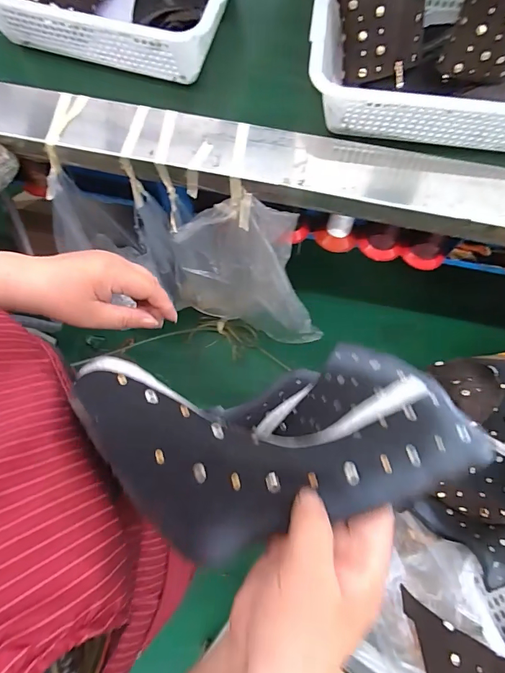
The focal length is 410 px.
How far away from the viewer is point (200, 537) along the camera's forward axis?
9.53 inches

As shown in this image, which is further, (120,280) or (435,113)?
(435,113)

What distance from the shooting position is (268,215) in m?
0.608

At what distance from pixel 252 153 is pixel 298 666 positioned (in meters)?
0.547

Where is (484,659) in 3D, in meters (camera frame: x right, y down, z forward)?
(0.285, 0.400, 0.519)

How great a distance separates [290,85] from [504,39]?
28.4 cm

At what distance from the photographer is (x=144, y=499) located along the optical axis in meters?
0.238

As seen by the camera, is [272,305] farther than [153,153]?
Yes

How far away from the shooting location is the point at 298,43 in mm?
630

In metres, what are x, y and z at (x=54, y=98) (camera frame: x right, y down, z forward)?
(-0.288, -0.345, 0.570)

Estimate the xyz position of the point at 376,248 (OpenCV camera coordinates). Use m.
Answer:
(0.202, -0.148, 0.676)

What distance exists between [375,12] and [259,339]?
2.574 feet

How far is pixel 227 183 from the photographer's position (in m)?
0.572

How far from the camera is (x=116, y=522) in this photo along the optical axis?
0.794ft

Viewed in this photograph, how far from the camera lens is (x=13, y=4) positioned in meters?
0.510

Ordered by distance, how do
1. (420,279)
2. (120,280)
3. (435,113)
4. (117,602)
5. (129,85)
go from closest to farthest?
(117,602) < (120,280) < (435,113) < (129,85) < (420,279)

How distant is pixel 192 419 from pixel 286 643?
0.121 metres

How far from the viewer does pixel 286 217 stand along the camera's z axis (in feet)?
2.052

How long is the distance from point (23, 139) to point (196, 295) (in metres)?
0.427

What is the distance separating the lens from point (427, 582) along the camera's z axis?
1.847ft

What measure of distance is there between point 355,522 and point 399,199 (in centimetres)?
44.7

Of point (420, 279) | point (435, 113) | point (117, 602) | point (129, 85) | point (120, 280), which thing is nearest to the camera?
point (117, 602)
